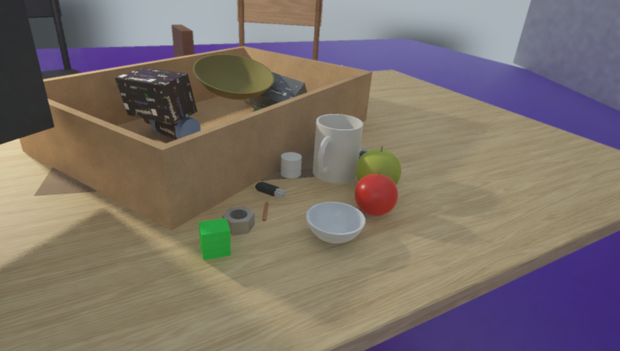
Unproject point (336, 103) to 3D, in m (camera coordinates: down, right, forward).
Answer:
(-0.151, 0.056, 0.845)

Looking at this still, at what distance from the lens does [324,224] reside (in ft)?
1.891

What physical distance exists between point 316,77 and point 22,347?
81.8 centimetres

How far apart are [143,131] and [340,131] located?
43.8 cm

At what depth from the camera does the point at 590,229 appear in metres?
0.617

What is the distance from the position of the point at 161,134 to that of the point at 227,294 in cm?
48.9

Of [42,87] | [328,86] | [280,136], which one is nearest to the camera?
[42,87]

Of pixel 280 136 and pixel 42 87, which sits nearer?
pixel 42 87

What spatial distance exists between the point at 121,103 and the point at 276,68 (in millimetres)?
408

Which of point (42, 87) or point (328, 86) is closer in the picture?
point (42, 87)

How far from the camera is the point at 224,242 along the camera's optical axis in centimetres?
49.8

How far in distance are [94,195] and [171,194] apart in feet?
0.561

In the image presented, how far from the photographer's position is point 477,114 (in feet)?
3.622

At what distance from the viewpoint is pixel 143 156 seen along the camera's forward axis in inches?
20.54

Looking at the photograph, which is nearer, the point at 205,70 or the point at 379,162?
the point at 379,162

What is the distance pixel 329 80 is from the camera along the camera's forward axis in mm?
1006

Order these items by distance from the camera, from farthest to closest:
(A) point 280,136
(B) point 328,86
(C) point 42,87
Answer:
(B) point 328,86 > (A) point 280,136 > (C) point 42,87

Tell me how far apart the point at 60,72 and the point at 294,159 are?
5.095 feet

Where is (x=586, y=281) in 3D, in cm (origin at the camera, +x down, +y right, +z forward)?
(37.9, 98.5, 143.6)

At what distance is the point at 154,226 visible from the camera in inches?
21.88

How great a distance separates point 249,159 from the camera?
0.649 meters

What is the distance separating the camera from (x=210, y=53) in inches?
40.32

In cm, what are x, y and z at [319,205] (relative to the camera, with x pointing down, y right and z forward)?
(4.3, 1.3, 57.6)
